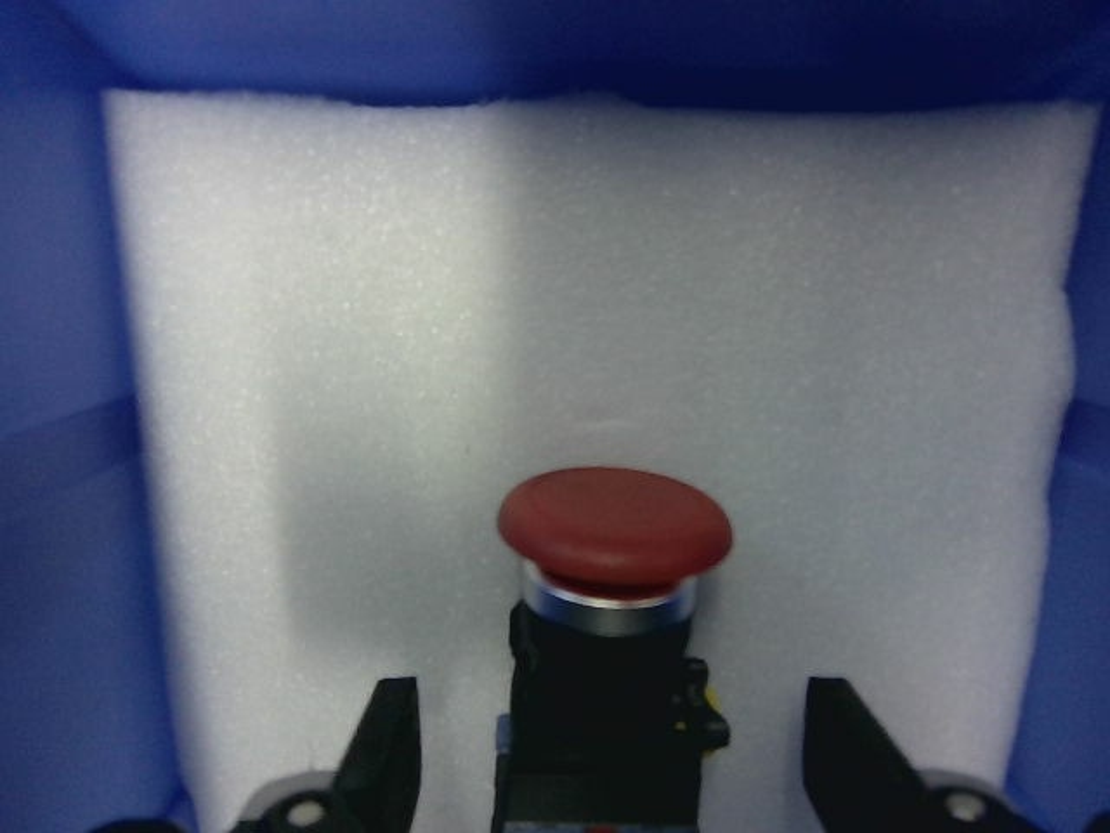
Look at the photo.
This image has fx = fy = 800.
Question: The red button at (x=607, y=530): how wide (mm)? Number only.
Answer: 37

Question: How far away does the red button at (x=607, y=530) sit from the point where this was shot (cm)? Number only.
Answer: 12.4

